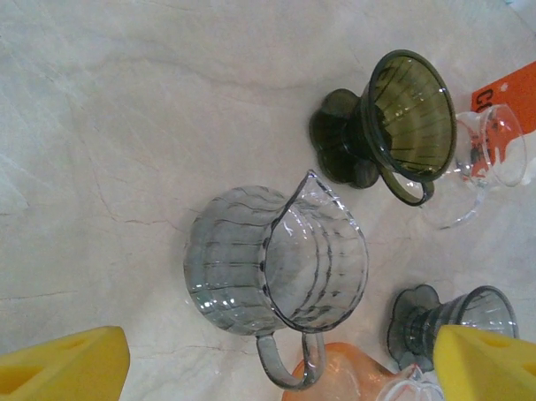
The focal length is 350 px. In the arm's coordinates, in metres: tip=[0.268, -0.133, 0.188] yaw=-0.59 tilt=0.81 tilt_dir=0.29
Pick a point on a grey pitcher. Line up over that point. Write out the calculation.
Grey pitcher: at (274, 261)
Going straight down, the gripper lands at: (139, 295)
Error right in the picture ~ 0.105 m
Error up in the picture ~ 0.022 m
Picture right, in the arm's axes = (cos(yaw), sin(yaw)) = (cos(-0.59), sin(-0.59)) = (0.831, -0.556)
Picture up, in the arm's axes = (-sin(yaw), cos(yaw)) = (0.556, 0.831)
Move = error right * picture right + error up * picture up = 0.105 * (0.831, -0.556) + 0.022 * (0.556, 0.831) = (0.099, -0.040) m
Goal = tip + move = (0.268, -0.133) + (0.099, -0.040) = (0.367, -0.173) m
Distance to move = sqrt(0.099**2 + (-0.040)**2) = 0.107 m
Lined up before the move (within 0.02 m)? 0.107 >= 0.02, so no
